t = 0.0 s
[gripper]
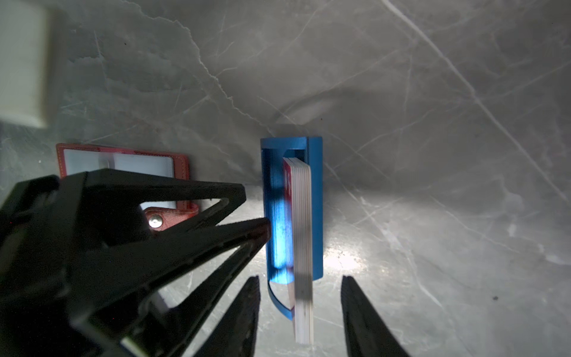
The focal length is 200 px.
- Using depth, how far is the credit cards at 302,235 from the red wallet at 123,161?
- Somewhere around 194 mm.
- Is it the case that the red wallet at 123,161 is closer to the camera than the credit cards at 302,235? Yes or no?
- No
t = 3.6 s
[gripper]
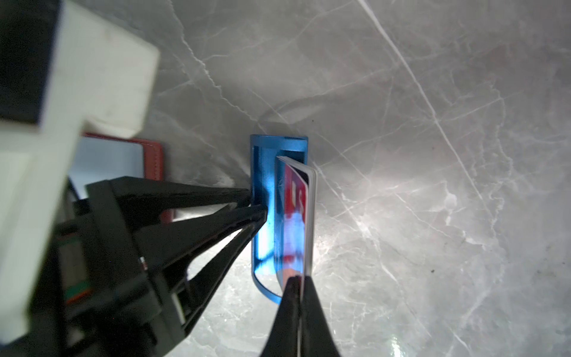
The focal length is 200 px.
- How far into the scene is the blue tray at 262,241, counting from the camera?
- Looks like 161 mm.
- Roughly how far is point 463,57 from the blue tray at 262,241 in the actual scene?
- Roughly 194 mm.
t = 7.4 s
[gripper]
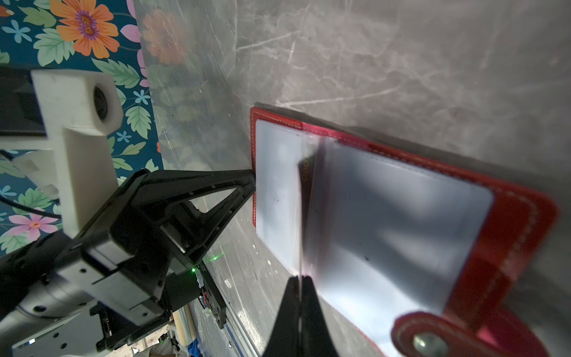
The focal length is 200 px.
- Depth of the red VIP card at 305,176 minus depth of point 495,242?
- I'd say 53 mm.
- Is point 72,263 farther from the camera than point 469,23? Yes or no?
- Yes
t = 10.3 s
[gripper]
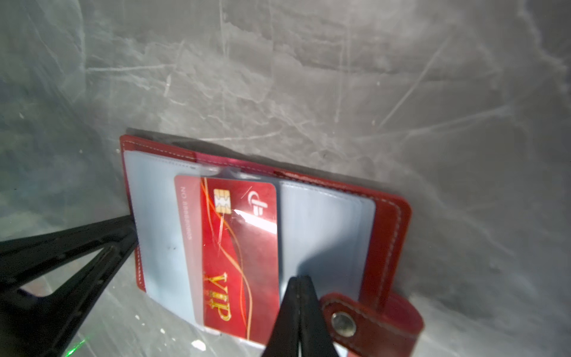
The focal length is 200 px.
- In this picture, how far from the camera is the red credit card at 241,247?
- That's 97 mm.
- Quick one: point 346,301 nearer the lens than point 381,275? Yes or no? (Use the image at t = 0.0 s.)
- Yes
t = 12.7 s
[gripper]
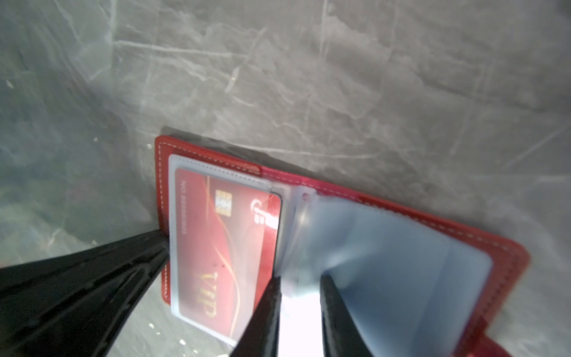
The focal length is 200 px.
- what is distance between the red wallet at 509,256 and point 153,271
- Roughly 158 mm.
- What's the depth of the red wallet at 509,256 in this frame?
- 72 mm.
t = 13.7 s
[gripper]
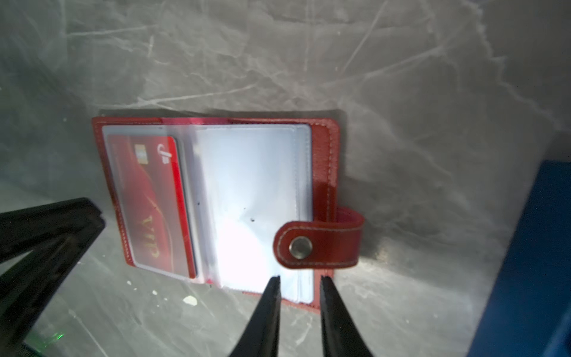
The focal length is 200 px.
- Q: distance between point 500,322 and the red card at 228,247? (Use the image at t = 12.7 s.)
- Approximately 121 mm.
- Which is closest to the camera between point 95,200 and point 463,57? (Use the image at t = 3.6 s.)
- Closer: point 95,200
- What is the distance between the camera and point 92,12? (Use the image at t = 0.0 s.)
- It's about 176 mm away.
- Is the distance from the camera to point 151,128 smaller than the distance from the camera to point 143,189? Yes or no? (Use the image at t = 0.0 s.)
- No
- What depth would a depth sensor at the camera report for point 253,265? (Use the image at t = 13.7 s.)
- Looks like 117 mm.
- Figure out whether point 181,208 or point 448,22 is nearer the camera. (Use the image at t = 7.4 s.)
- Point 448,22 is in front.
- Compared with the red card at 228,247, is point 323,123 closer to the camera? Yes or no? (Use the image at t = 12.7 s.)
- Yes
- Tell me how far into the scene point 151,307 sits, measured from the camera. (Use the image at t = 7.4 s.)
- Around 134 mm.
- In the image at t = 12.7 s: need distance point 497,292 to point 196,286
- roughly 140 mm
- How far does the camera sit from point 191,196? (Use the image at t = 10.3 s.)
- The depth is 101 mm.
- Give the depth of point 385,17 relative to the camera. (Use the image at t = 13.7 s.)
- Approximately 78 mm.
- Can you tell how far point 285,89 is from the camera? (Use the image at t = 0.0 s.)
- That's 144 mm.
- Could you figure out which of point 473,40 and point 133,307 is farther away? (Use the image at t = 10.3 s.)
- Point 133,307, I'd say.
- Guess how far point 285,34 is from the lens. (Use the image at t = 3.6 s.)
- About 139 mm from the camera.
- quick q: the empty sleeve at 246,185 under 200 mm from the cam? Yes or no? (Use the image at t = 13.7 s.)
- Yes
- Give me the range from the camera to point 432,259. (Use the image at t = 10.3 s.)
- 80 mm or so.
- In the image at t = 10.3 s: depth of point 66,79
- I'd estimate 127 mm.
